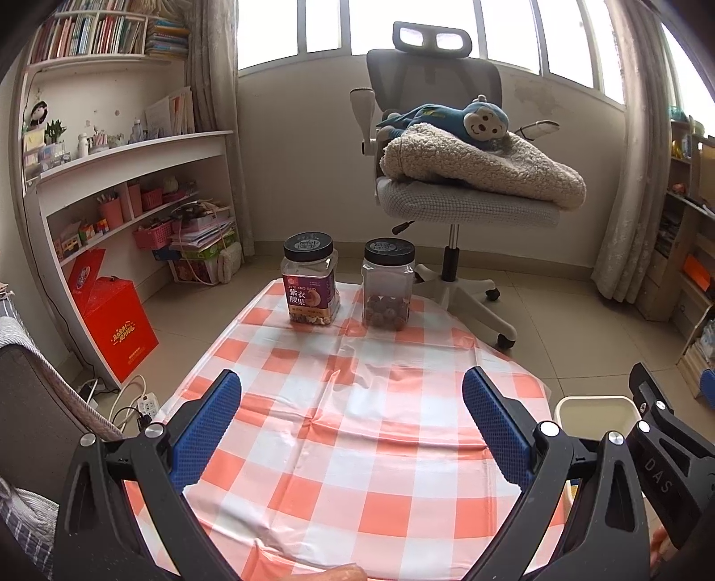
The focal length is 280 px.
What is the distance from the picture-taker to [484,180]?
0.513m

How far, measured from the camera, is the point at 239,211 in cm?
133.6

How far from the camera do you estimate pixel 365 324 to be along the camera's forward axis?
1.817 ft

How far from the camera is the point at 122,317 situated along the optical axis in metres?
0.722

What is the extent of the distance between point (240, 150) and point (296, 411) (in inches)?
50.64

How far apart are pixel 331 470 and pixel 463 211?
1.698 feet

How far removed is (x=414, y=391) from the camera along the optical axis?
16.16 inches

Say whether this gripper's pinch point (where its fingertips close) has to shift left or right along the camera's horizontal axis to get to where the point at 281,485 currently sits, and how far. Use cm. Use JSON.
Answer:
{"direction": "left", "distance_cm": 8.8}

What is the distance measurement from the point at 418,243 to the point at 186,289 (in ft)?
4.103

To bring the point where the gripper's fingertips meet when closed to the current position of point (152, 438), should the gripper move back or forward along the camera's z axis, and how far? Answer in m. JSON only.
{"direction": "back", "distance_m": 0.072}

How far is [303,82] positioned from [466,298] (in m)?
1.233

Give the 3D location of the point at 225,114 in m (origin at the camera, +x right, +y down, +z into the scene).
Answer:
(-0.632, -0.906, 1.050)

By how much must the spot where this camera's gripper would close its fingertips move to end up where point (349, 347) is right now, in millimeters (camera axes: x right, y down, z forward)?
(-4, 59, 364)

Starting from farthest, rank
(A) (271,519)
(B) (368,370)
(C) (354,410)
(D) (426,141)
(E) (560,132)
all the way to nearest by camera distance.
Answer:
(E) (560,132) > (D) (426,141) > (B) (368,370) > (C) (354,410) > (A) (271,519)

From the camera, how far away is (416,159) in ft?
1.698

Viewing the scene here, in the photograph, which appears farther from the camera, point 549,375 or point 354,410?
point 549,375

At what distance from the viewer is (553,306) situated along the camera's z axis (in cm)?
102.2

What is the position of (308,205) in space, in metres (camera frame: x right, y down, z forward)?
(-0.228, -0.468, 1.367)

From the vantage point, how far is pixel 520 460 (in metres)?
0.060

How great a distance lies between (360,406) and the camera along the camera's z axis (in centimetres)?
39.0

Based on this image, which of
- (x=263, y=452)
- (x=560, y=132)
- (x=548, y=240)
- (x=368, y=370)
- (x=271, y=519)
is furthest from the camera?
(x=548, y=240)

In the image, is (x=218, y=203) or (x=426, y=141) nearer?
(x=426, y=141)

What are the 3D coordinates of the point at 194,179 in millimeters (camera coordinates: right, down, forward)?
(-887, -653, 1266)

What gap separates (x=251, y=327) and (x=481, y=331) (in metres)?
0.770

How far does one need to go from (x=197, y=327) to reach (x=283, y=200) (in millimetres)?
779

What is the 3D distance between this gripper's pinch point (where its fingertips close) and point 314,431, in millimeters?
277

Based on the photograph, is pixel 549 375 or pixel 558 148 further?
pixel 558 148
